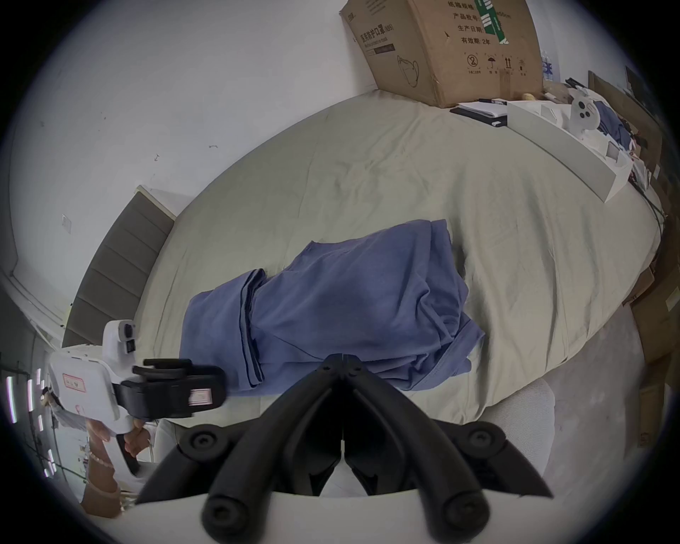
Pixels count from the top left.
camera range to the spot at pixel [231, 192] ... 62.1 cm
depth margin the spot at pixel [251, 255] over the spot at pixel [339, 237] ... 7.1 cm
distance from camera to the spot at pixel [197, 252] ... 49.5 cm
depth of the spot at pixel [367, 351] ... 16.7 cm
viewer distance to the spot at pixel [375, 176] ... 32.1 cm
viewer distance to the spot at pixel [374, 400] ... 6.6 cm
